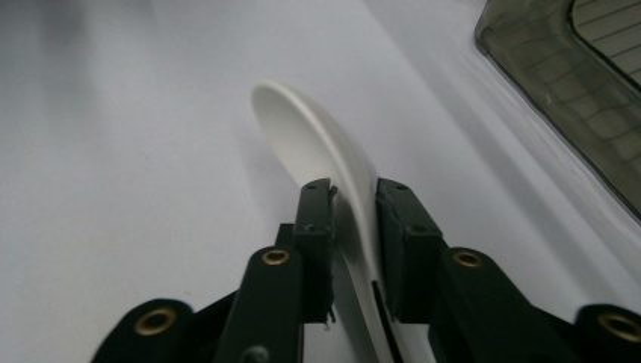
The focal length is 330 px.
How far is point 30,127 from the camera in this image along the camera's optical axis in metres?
0.14

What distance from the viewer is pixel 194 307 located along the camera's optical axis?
0.343ft

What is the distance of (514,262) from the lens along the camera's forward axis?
105mm

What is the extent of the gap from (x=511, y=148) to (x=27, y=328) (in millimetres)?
176

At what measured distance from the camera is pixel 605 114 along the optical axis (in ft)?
0.34

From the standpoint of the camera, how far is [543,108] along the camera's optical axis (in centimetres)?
12.5

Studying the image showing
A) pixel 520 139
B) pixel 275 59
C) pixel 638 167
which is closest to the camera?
pixel 638 167

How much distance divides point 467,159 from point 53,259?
15.2cm

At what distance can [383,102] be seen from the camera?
0.443 ft

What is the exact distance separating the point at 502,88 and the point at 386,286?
10.5 cm

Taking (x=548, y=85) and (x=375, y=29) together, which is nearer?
(x=548, y=85)

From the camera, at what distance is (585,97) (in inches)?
4.26

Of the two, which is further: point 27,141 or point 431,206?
point 27,141

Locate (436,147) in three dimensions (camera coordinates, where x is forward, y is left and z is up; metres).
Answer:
(0.125, -0.044, 0.013)

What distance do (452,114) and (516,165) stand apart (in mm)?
30

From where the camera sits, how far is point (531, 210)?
0.11 m

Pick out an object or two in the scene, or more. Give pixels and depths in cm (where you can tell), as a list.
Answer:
- white spoon (318, 142)
- white tabletop (114, 152): 13.2 cm

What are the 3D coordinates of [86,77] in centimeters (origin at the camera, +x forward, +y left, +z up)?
(15.0, 10.7, 4.7)
